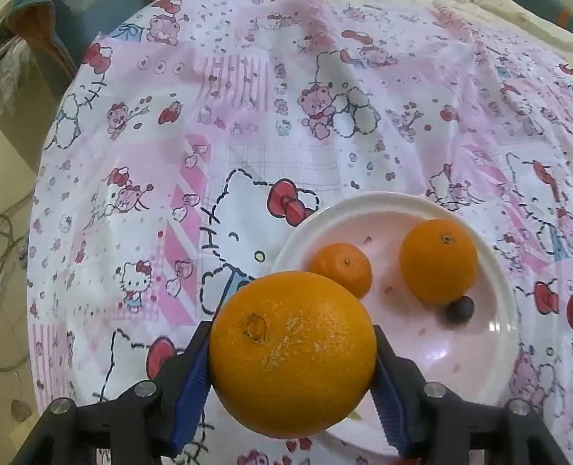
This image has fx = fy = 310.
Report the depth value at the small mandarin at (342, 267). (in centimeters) 19.8 centimeters
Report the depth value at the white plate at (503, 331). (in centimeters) 18.7 centimeters
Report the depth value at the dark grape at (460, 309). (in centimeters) 20.4 centimeters
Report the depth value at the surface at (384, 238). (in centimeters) 24.1 centimeters
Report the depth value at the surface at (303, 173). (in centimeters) 26.7 centimeters
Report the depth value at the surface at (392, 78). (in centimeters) 35.0 centimeters
